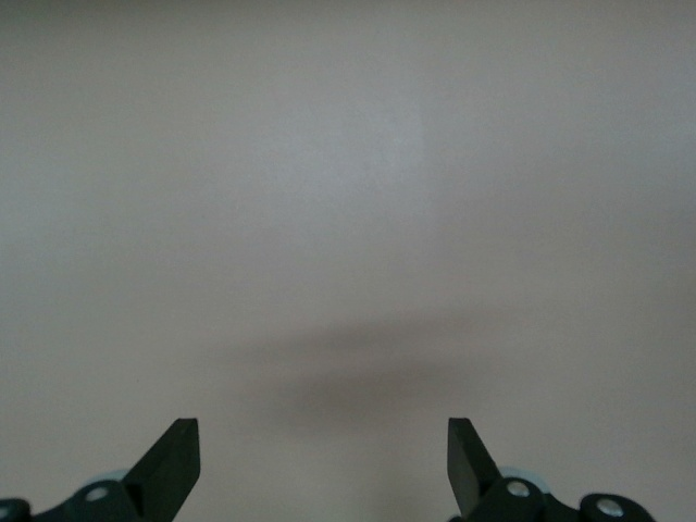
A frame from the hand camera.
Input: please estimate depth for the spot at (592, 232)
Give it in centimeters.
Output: 57.9cm
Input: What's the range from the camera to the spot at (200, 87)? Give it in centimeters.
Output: 56.3cm
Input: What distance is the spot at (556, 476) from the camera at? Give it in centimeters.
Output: 61.5cm
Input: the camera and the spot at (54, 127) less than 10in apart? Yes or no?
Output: no
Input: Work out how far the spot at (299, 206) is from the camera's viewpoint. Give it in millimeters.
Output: 578mm
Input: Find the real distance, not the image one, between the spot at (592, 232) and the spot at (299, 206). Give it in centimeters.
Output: 40.6cm
